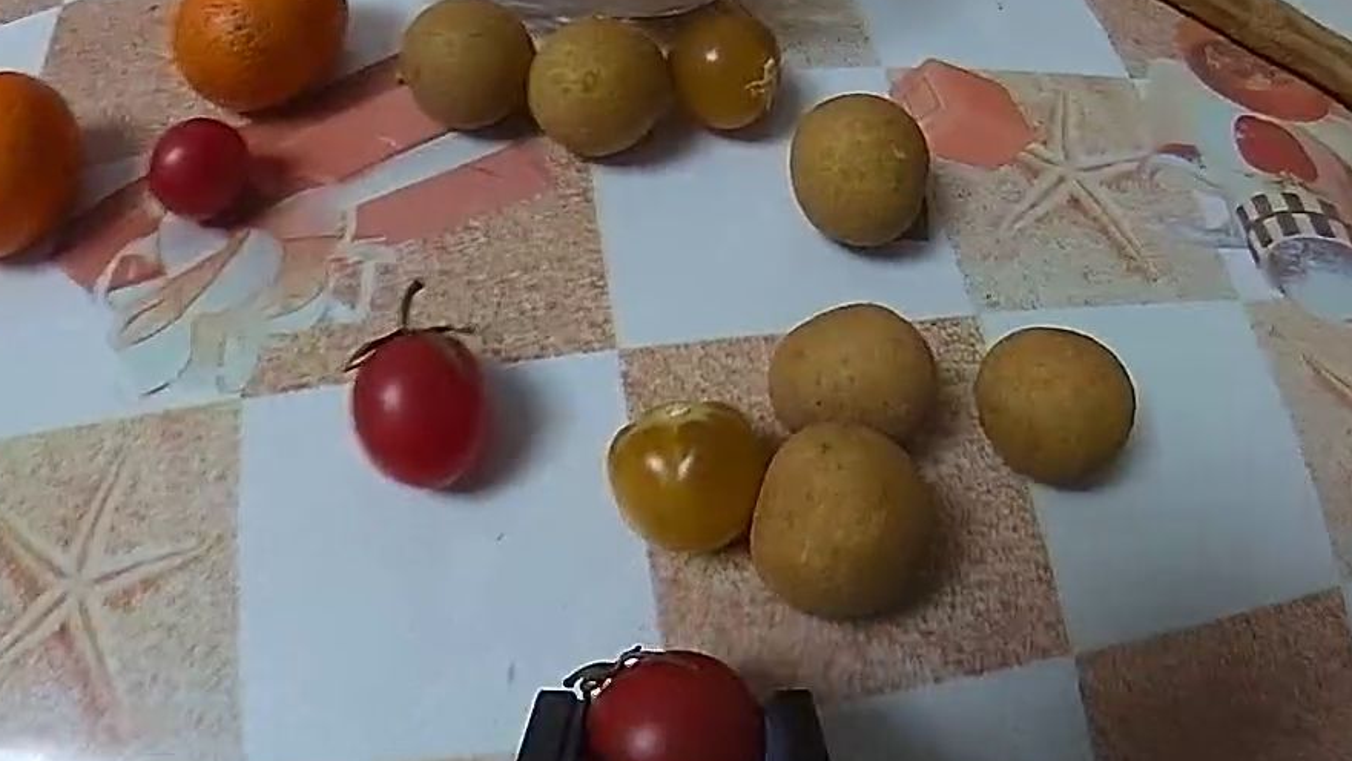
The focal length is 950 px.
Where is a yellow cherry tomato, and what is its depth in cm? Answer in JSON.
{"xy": [686, 470], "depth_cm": 13.1}
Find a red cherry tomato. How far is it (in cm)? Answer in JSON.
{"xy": [669, 732], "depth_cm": 11.0}
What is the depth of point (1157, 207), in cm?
18.0
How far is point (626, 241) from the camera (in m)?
0.17
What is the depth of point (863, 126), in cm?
15.1
